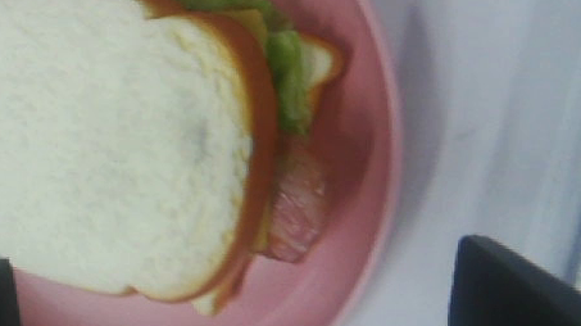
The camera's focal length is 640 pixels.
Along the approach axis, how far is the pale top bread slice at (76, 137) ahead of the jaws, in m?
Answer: 0.093 meters.
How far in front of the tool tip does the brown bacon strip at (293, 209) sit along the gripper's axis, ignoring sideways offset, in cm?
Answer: 8.2 centimeters.
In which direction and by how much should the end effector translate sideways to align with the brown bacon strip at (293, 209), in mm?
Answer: Right by 25 millimeters.
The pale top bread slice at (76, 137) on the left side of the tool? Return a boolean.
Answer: True
